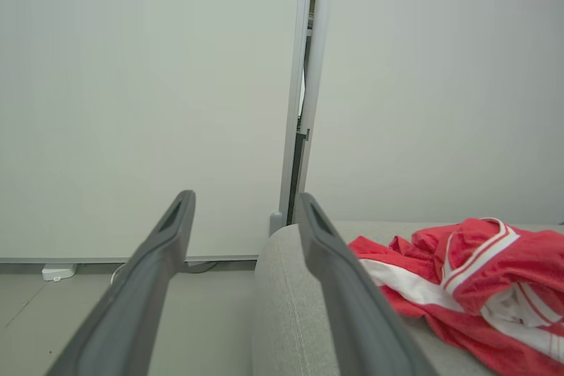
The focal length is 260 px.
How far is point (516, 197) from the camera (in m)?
0.850
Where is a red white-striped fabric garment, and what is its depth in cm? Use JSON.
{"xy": [485, 275], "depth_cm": 21.7}
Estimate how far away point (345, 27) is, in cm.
62.3
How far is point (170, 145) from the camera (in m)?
0.701
